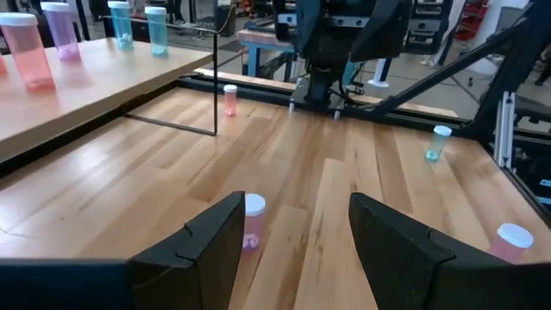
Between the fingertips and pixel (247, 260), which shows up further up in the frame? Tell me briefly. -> In the frame, the fingertips appear further up.
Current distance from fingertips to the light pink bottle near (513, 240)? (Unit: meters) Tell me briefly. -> Roughly 0.280 m.
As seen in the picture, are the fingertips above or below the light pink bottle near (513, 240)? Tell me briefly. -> In the picture, the fingertips are above the light pink bottle near (513, 240).
